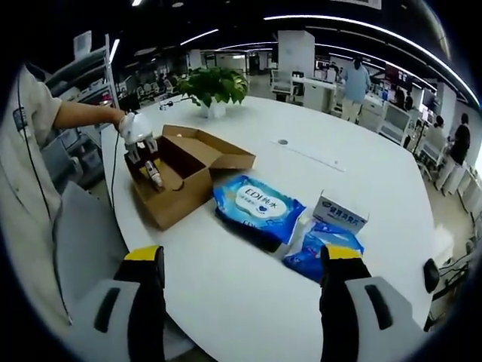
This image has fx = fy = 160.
the blue floral tissue pack at [257, 211] real width: 116 mm.
the small white carton at [342, 213]/the blue wipes pack at [303, 259] farther from lens: The small white carton.
the blue floral tissue pack at [257, 211] vs the potted plant at [212, 87] nearer: The blue floral tissue pack.
